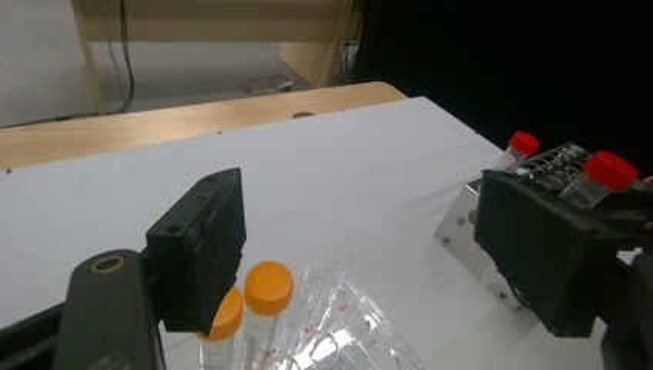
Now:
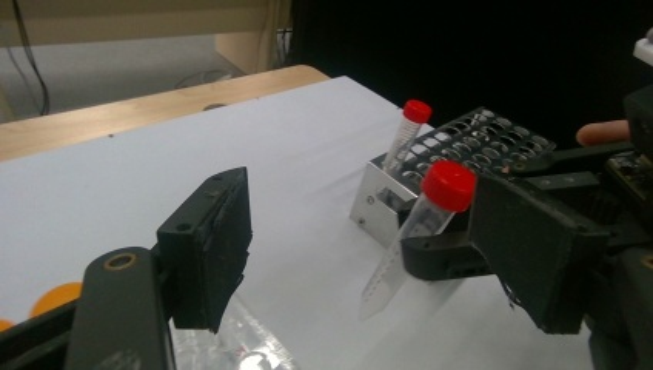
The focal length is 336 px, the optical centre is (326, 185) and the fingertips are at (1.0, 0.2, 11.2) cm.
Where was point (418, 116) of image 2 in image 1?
[526, 147]
